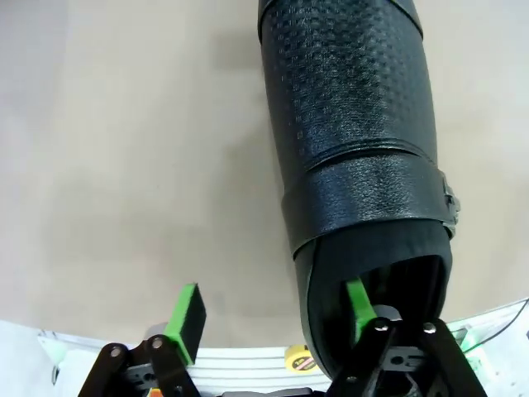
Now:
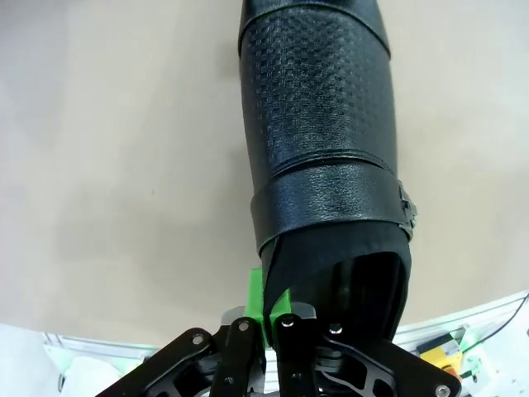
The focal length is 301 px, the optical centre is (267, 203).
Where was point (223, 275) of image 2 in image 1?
[230, 276]
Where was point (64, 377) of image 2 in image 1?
[57, 369]
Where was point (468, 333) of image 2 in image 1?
[469, 334]
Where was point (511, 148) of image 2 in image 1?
out of view
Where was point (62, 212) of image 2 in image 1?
[55, 204]
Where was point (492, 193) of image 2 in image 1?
[511, 196]
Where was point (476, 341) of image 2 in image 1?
[477, 343]
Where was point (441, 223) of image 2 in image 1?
[461, 226]
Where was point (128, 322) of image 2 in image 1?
[125, 322]
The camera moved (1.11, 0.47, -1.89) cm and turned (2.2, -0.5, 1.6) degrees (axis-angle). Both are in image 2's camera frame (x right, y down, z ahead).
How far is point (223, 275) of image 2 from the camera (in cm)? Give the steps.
In image 1: (230, 276)
Lens distortion: small
Corrected for the turn = (230, 276) rotated by (-2.2, 0.5, -1.6) degrees = (235, 289)
Parallax in y = 289 − 275 = 14 px
Pixels from centre = 289 − 203 = 86 px
Depth = (focal length × move down − pixels from centre × move ahead) ÷ parallax = (301 × 0.47 − 86 × (-1.89)) ÷ 14 = (141.47 − (-162.54)) ÷ 14 = 304.01 ÷ 14 = 21.7 cm
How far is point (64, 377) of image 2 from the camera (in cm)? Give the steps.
In image 1: (57, 369)
Lens distortion: too large to triangulate
Depth by eye ≈ 41.7 cm
